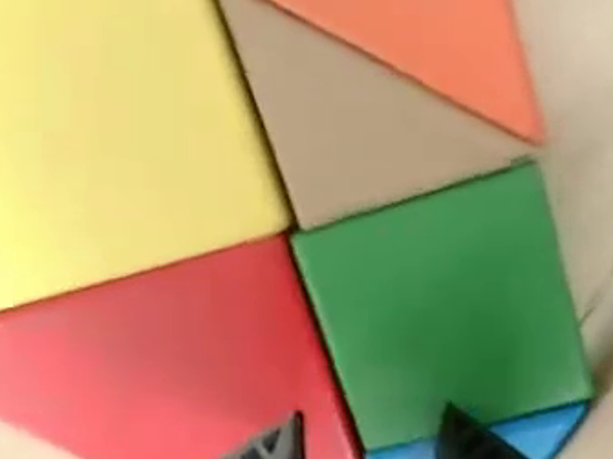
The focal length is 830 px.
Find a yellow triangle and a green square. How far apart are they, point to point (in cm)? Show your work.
Yellow triangle: pixel (83, 117), depth ≈ 10.5 cm
Green square: pixel (440, 302), depth ≈ 11.4 cm
Difference across the image ≈ 5.1 cm
Depth difference = 11.4 - 10.5 = 0.9 cm
Straight-line distance = sqrt(difference across the image^2 + depth difference^2) = sqrt(5.1^2 + 0.9^2) = 5.2 cm
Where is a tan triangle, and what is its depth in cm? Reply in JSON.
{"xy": [346, 125], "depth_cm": 10.5}
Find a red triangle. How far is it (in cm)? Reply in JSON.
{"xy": [154, 394], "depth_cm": 12.1}
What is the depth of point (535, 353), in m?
0.117
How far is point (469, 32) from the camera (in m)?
0.100
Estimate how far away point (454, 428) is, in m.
0.117
